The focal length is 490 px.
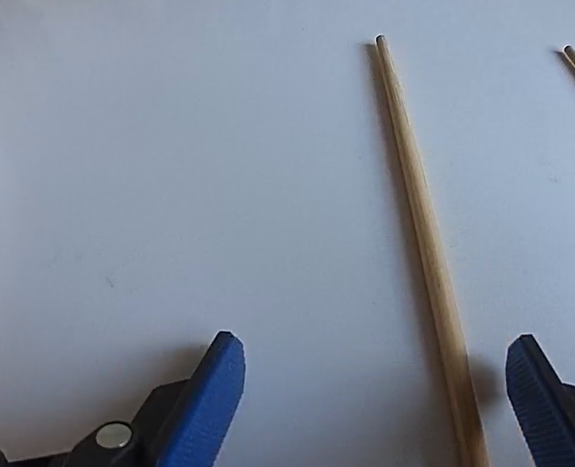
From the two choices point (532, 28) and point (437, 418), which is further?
point (532, 28)

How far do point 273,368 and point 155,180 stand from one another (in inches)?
3.09

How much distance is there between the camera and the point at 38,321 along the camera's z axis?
142 mm

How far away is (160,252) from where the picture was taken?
0.151m

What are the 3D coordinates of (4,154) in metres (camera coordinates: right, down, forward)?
(-0.124, -0.032, 0.183)

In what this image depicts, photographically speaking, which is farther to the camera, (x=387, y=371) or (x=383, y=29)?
(x=383, y=29)

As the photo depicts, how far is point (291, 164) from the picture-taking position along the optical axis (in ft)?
0.536

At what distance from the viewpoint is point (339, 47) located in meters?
0.196

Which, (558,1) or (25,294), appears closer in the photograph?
(25,294)

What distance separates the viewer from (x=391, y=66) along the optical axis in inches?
7.04

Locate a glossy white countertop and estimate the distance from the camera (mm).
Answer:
(220, 160), 168 mm

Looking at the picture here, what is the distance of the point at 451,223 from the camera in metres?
0.146

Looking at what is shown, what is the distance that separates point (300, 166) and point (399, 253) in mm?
46

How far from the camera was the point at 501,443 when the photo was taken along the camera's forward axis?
0.109 meters

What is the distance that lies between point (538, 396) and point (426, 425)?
3.6 centimetres

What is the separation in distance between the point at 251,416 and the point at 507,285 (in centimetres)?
8.3

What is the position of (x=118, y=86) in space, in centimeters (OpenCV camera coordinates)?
(-7.5, -6.2, 19.6)

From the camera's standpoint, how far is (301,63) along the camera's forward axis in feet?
0.630
